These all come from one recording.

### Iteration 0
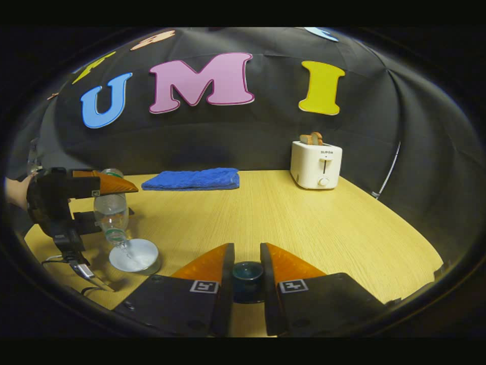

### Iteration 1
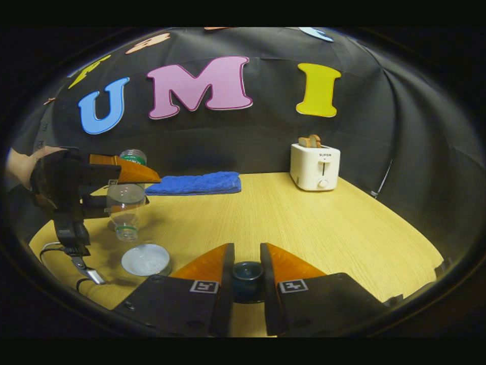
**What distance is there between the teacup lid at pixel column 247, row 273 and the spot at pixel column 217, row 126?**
about 58.4 centimeters

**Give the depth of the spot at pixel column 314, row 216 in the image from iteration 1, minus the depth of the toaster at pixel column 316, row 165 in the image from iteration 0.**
-7.3 centimeters

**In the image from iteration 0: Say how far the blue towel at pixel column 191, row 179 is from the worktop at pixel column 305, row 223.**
about 42.7 centimeters

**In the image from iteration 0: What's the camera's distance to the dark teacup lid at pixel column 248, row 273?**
about 10.1 centimeters

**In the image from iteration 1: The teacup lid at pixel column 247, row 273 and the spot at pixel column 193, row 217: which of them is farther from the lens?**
the spot at pixel column 193, row 217

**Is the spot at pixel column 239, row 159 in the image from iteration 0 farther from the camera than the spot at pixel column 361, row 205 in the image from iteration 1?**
yes

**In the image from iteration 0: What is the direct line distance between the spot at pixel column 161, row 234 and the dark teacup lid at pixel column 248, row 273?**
about 26.3 centimeters

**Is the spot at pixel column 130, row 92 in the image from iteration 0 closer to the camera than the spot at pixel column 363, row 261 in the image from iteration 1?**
no

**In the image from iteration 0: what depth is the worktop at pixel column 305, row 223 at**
about 31.6 centimeters

